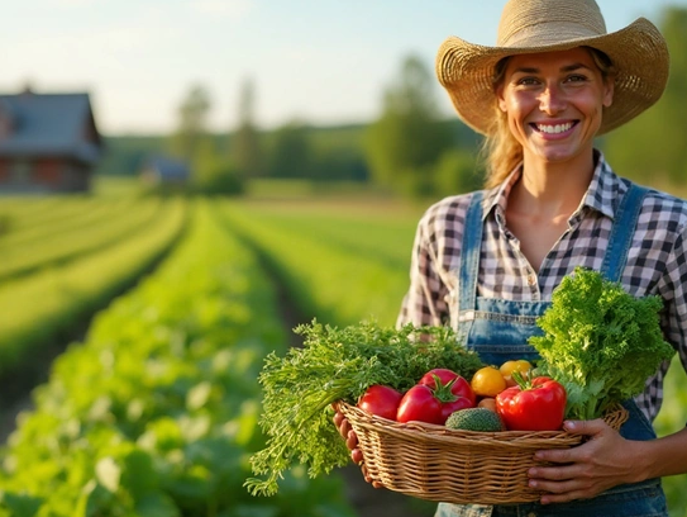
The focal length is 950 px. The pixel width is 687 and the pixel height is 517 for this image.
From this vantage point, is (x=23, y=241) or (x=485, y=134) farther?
(x=23, y=241)

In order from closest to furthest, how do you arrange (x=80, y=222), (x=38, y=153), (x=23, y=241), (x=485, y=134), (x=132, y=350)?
1. (x=485, y=134)
2. (x=132, y=350)
3. (x=23, y=241)
4. (x=80, y=222)
5. (x=38, y=153)

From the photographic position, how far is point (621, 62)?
8.32 ft

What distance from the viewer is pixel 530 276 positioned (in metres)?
2.42

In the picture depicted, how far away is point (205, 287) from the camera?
36.7 ft

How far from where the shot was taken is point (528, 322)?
2.40m

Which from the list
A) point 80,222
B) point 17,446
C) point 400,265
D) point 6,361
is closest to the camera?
point 17,446

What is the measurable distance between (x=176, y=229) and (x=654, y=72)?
1400 inches

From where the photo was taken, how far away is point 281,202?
3089 inches

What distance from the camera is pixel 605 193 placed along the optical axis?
7.84ft

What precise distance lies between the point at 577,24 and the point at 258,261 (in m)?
22.9

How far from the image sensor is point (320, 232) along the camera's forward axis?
114ft

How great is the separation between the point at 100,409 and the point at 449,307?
339 cm

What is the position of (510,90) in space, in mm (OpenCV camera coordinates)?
(428, -430, 2452)

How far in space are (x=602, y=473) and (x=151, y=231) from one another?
35.2 m

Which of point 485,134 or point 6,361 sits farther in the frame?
point 6,361

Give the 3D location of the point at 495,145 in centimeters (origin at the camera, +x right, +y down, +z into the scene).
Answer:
(45, -34, 284)

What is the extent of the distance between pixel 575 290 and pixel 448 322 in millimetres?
602

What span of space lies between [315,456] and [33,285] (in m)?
13.6

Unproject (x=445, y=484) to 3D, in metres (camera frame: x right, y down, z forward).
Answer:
(0.22, 0.48, 2.01)

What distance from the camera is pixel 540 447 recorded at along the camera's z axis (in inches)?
77.2

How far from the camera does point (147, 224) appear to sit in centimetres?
4096

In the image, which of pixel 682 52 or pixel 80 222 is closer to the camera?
pixel 80 222
